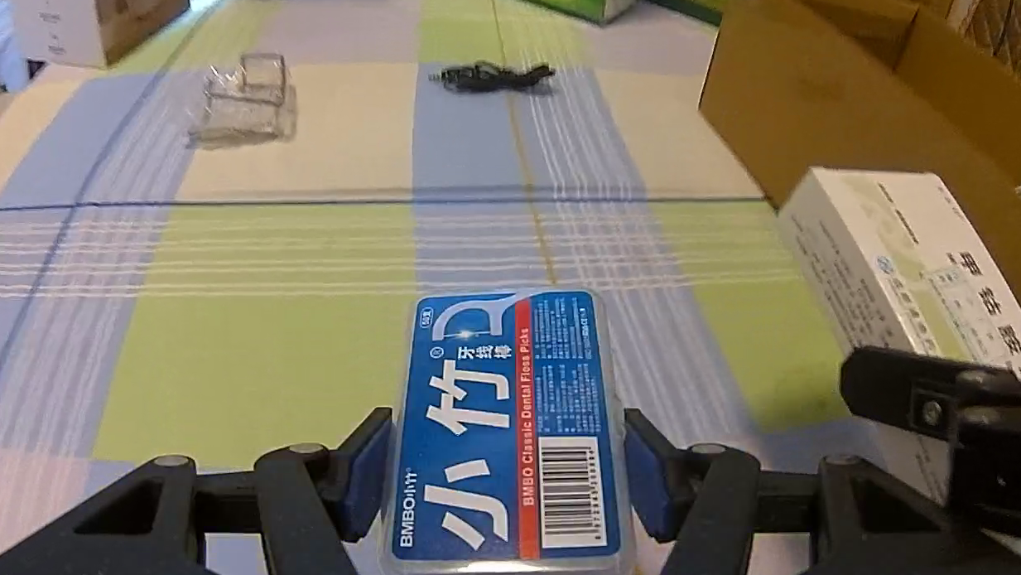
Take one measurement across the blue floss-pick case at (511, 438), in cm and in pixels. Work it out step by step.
Physical size ~ 5.0 cm
Endpoints: (395, 440), (623, 438)
Size in the image = sqrt((623 - 395)**2 + (440 - 438)**2) = 228 px
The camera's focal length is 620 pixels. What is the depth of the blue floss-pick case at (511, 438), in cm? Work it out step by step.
Depth = focal length * physical size / size in the image = 620 * 5.0 / 228 = 13.6 cm
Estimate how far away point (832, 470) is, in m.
0.086
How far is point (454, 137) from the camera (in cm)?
40.3
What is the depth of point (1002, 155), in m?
0.372
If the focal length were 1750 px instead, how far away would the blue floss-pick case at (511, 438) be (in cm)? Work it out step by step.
Depth = focal length * physical size / size in the image = 1750 * 5.0 / 228 = 38.4 cm
